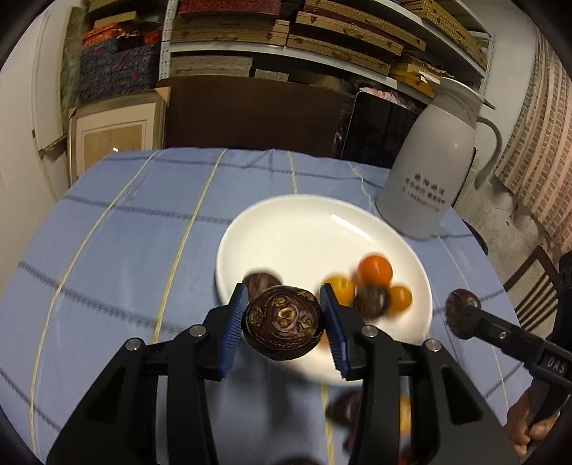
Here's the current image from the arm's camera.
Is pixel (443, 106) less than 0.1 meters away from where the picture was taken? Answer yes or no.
No.
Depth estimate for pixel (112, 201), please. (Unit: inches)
About 11.1 inches.
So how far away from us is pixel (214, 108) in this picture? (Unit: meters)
About 0.836 meters.
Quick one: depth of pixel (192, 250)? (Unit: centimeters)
About 25.0 centimeters.
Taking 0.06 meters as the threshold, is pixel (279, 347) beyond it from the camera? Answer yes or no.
Yes.
